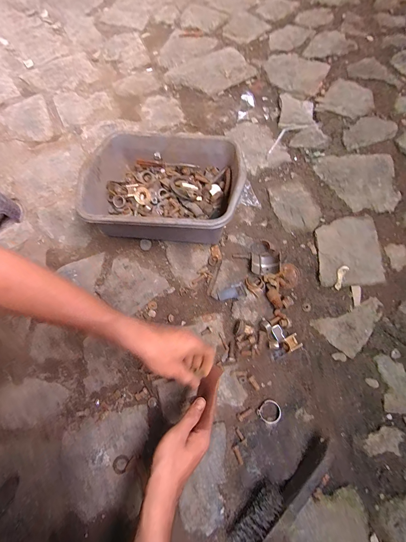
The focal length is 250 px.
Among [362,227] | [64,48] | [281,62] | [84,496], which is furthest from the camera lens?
[64,48]

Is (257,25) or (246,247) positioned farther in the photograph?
(257,25)

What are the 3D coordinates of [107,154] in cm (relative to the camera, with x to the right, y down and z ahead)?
(-22.6, -27.6, 58.7)

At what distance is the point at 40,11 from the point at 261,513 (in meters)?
1.730

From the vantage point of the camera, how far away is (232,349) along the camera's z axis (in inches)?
20.03

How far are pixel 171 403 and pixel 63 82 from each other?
1038mm

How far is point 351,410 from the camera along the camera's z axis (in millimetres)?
465

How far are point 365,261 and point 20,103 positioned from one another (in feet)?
3.672

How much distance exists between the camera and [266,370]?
0.498 meters

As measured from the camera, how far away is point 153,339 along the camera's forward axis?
31.7 centimetres

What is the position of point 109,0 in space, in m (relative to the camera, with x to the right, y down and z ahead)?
(-0.392, -1.134, 1.039)

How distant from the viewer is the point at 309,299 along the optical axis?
548 mm

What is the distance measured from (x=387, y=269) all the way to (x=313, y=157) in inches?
14.04

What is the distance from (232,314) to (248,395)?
159 mm

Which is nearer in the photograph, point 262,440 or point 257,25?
point 262,440

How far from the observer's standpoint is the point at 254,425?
464mm

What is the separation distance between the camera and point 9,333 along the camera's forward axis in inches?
20.90

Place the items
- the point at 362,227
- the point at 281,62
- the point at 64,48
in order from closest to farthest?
the point at 362,227 < the point at 281,62 < the point at 64,48

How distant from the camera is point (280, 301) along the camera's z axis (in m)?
0.532

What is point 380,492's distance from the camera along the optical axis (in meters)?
0.417

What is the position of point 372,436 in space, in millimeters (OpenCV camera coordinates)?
(307, 300, 448)

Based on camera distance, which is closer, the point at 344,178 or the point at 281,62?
the point at 344,178

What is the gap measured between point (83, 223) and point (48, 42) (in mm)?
859
